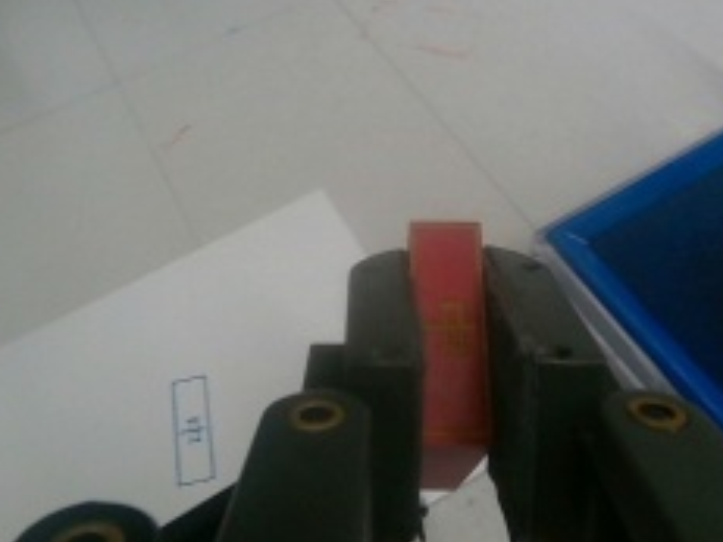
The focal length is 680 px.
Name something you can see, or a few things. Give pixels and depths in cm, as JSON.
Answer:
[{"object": "red stamp", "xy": [446, 330], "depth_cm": 9.5}]

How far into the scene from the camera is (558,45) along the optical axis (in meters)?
0.247

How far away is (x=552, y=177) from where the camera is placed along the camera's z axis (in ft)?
0.712

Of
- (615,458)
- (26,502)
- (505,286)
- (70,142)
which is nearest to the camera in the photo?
(615,458)

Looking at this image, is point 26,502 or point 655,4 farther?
point 655,4

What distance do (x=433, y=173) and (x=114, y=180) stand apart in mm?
110

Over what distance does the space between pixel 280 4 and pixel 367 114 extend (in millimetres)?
73

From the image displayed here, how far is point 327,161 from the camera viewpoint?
231mm

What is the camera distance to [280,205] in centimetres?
22.4

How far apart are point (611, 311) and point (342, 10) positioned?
0.166 meters

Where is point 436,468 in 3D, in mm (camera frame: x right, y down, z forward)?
(11, 27, 95)

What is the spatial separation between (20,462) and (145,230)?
0.258 ft

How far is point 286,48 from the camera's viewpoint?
0.263 m

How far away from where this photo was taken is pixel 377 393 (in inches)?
3.07

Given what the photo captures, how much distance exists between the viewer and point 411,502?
0.080m

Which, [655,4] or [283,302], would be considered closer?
[283,302]

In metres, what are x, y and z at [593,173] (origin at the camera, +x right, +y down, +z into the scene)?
(0.075, -0.031, 0.216)

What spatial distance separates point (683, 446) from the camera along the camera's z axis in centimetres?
6.4
